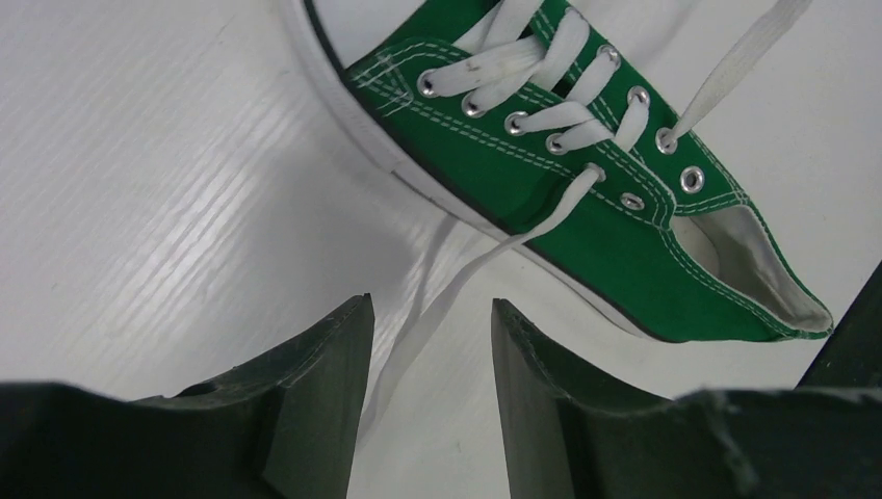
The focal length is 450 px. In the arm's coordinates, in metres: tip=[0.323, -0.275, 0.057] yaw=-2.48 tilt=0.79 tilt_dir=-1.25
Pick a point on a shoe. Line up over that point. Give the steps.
Shoe: at (485, 96)
Where the gripper would land: (401, 275)
Offset right in the picture ~ 0.021 m
Offset up in the picture ~ 0.070 m
Picture right, in the arm's axes = (cos(yaw), sin(yaw)) = (cos(-2.48), sin(-2.48)) = (-0.789, -0.614)
Picture up, in the arm's axes = (-sin(yaw), cos(yaw)) = (0.614, -0.789)
Move = offset right * picture right + offset up * picture up = 0.021 * (-0.789, -0.614) + 0.070 * (0.614, -0.789) = (0.026, -0.068) m
Target = tip + move = (0.323, -0.275) + (0.026, -0.068) = (0.349, -0.343) m
Distance to move = sqrt(0.026**2 + (-0.068)**2) = 0.073 m
Lined up to begin with (within 0.02 m)? 0.073 >= 0.02, so no
